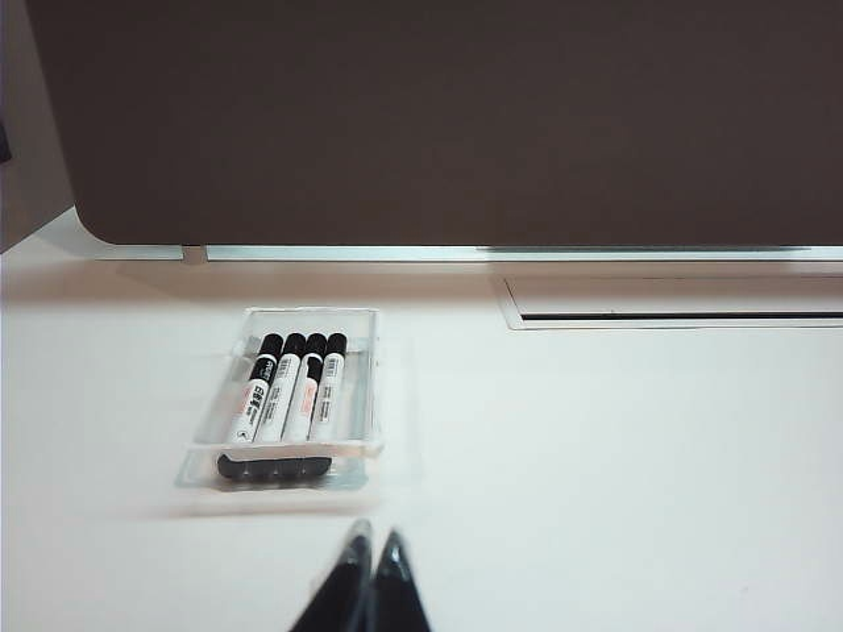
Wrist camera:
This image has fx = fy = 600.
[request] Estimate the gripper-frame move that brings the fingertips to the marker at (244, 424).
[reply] left 4.1 inches, down 5.8 inches, forward 8.3 inches
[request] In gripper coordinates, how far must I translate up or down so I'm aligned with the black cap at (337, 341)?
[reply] down 6.0 inches
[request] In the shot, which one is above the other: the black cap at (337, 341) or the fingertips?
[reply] the black cap at (337, 341)
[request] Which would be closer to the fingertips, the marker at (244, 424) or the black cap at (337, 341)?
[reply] the marker
